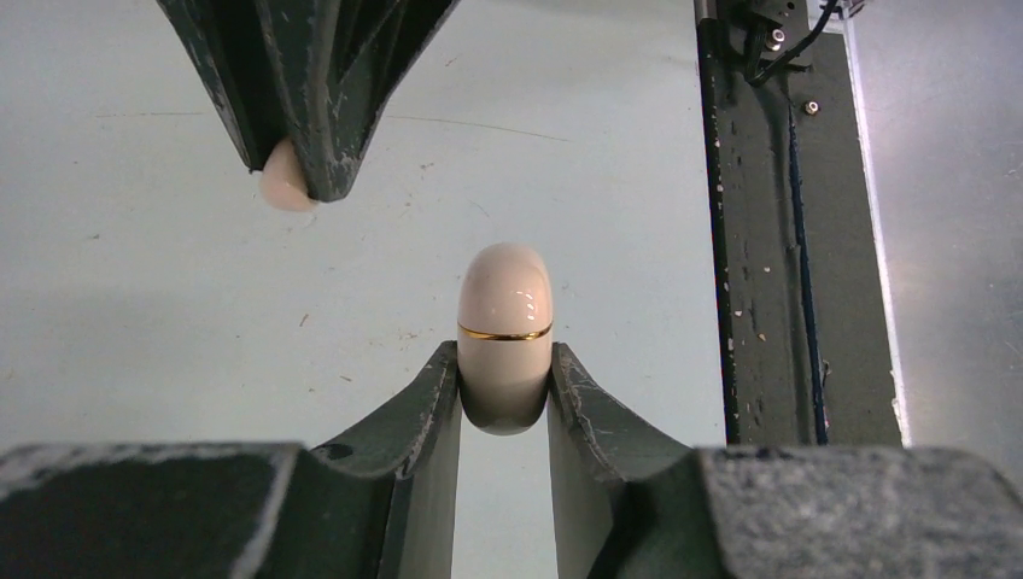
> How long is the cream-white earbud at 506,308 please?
Estimated 4.6 centimeters.
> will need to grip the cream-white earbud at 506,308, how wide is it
I'd put it at 2.1 centimeters.
